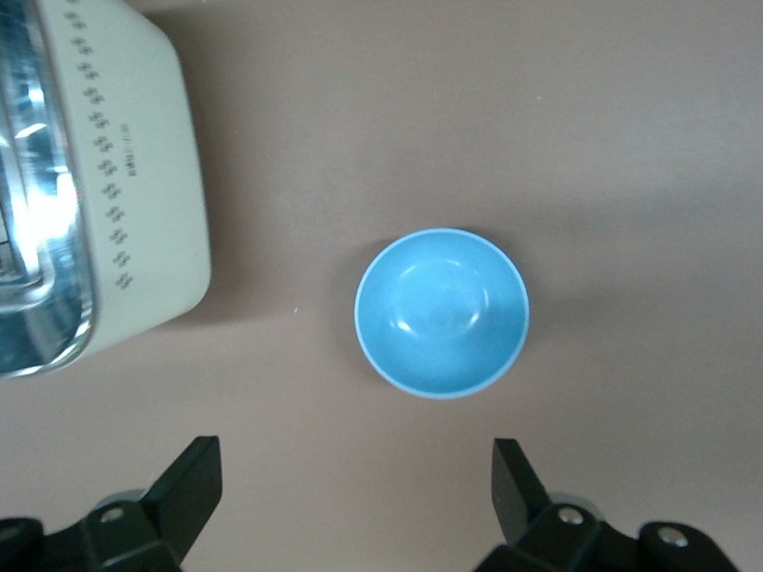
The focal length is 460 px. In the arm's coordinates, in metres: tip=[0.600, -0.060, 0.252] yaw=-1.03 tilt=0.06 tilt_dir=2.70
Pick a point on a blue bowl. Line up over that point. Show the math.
Blue bowl: pixel (441, 314)
Going straight down, the gripper lands at: (387, 330)
Gap right in the picture ≈ 0.046 m
Gap up in the picture ≈ 0.012 m
Picture right, in the arm's axes = (cos(yaw), sin(yaw)) = (cos(-1.03), sin(-1.03)) = (0.515, -0.857)
Picture up, in the arm's axes = (-sin(yaw), cos(yaw)) = (0.857, 0.515)
Move = gap right × picture right + gap up × picture up = 0.046 × (0.515, -0.857) + 0.012 × (0.857, 0.515) = (0.034, -0.033) m
Goal = tip + move = (0.600, -0.060) + (0.034, -0.033) = (0.634, -0.093) m
Length of the move = √(0.034² + (-0.033)²) = 0.047 m
Already lined up (within 0.02 m)? 0.047 ≥ 0.02, so no
